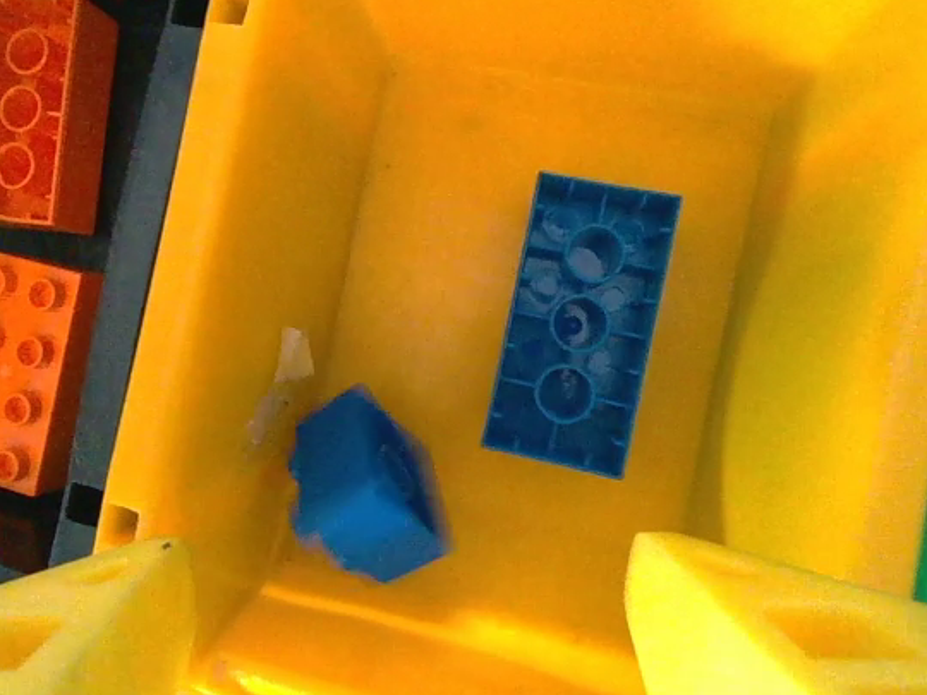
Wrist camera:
1. If the robot picked up the long blue lego at x=581, y=321, would it need to carry it left or right to reach the small blue lego at x=364, y=483?
left
2. Looking at the picture, is the yellow bin at x=249, y=213 down or up from the small blue lego at x=364, y=483? Just say which.
up
3. Does the yellow bin at x=249, y=213 need moving right or left to be centred horizontally in the frame?
right
4. Does moving the gripper forward 2 cm result in the fingertips stopping short of the small blue lego at x=364, y=483?
yes
5. Up or down in the image: which way must the small blue lego at x=364, y=483 move to reach the long blue lego at x=581, y=321?
up
